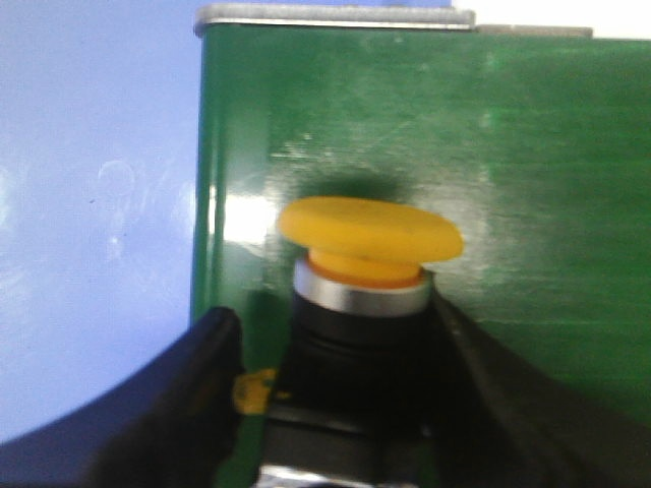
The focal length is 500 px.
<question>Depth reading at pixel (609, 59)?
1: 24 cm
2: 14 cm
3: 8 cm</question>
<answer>2: 14 cm</answer>
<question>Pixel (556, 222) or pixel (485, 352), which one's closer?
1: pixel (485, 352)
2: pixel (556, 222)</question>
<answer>1: pixel (485, 352)</answer>
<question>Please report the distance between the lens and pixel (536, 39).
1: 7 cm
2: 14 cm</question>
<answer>2: 14 cm</answer>
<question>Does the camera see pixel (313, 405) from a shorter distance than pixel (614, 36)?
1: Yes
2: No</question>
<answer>1: Yes</answer>
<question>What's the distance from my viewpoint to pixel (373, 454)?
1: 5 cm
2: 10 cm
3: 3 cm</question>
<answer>2: 10 cm</answer>
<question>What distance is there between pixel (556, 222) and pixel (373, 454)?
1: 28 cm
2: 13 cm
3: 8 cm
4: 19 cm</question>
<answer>3: 8 cm</answer>
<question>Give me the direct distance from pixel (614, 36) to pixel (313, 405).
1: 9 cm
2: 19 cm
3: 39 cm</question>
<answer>2: 19 cm</answer>
